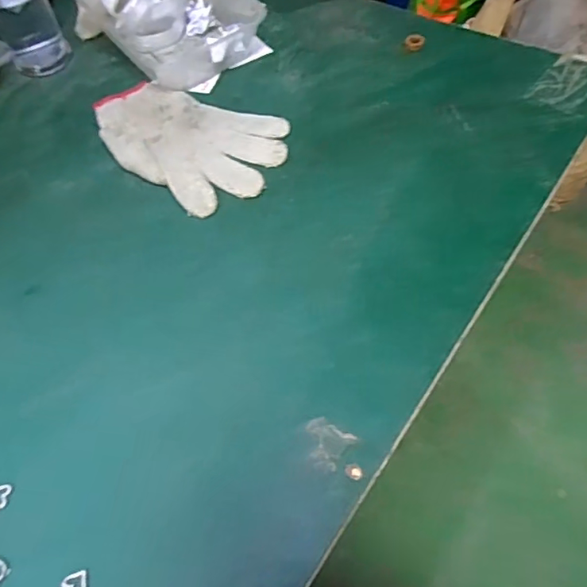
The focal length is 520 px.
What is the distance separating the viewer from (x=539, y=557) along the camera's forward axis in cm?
98.9

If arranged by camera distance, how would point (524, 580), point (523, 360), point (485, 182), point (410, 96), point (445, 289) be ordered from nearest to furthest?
1. point (445, 289)
2. point (485, 182)
3. point (410, 96)
4. point (524, 580)
5. point (523, 360)

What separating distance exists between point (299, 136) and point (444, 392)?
69.9cm

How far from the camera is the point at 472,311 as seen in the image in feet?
1.305

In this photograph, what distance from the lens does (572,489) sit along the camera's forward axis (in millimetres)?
1034

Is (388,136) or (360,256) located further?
(388,136)

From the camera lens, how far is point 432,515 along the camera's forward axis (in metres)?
0.988

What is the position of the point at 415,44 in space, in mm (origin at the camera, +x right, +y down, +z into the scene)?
(132, -274, 565)

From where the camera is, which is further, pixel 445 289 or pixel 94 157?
pixel 94 157

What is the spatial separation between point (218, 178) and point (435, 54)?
0.923ft

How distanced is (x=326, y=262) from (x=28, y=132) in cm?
35.3

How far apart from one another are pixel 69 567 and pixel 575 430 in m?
1.044

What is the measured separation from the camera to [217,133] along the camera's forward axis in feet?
1.649

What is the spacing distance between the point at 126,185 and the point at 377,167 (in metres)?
0.233

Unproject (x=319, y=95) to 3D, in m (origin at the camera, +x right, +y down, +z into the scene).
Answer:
(0.026, -0.207, 0.532)

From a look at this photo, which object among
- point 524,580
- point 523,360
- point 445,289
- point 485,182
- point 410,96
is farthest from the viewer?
point 523,360

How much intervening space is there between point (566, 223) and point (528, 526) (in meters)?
0.708

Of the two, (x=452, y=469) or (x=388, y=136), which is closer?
(x=388, y=136)

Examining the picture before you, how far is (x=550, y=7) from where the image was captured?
1.106 metres

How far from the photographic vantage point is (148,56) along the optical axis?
565 mm

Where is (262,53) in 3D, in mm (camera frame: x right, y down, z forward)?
(-37, -279, 585)

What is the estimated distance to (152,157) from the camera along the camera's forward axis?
47.9cm

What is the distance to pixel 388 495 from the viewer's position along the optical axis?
0.963m
